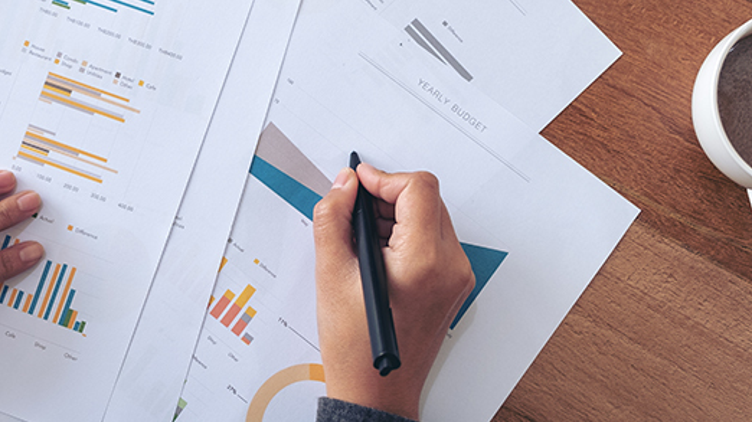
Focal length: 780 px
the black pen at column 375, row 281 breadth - 0.4 inches
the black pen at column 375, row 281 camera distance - 16.7 inches
